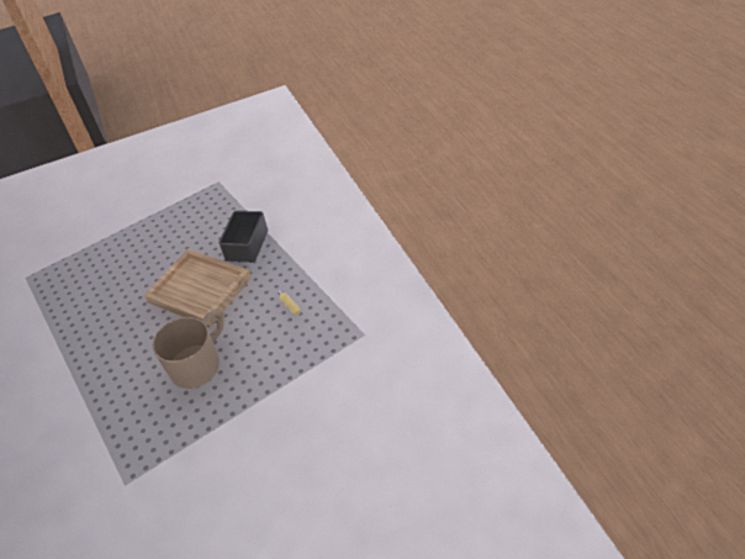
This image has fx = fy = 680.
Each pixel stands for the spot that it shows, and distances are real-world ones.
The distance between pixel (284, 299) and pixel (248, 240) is 156 mm.
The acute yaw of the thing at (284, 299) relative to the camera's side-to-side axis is 53 degrees.
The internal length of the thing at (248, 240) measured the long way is 71 mm.
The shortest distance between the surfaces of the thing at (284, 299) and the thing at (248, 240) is 85 mm.
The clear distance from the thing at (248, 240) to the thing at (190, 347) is 132 mm.
